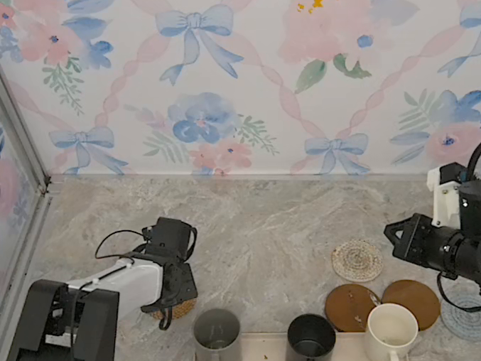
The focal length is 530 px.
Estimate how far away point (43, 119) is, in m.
1.139
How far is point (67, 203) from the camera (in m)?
1.189
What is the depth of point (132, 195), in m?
1.199
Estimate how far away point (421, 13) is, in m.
0.964
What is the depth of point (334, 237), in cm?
113.1
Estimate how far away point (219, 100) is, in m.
1.107
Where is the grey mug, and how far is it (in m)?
(217, 331), 0.883 m
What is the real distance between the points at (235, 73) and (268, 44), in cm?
9.0
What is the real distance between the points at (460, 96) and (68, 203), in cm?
87.8
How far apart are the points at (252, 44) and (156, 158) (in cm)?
36.1
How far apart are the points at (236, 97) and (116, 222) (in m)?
0.373
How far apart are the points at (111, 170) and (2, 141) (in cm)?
23.8
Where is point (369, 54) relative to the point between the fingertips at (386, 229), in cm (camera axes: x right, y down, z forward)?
1.6, -33.9, 21.6
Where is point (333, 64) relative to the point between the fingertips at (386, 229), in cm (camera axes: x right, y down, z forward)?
-5.0, -32.8, 23.9
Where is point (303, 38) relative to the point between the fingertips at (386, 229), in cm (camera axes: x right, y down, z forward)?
-11.4, -35.9, 18.7
